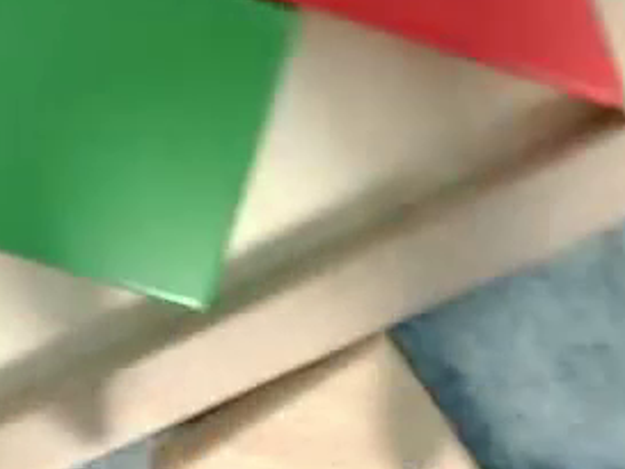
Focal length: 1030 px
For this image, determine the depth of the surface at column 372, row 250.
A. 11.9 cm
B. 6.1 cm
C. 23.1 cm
A
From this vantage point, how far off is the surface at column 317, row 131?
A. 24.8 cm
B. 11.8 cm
B
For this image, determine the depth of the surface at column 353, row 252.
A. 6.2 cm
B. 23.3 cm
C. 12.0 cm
C
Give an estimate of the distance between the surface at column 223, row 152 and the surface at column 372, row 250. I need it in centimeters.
2.1 cm.
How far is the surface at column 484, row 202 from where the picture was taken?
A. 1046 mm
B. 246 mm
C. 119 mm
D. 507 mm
C
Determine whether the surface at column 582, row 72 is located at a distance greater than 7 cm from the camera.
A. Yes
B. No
A
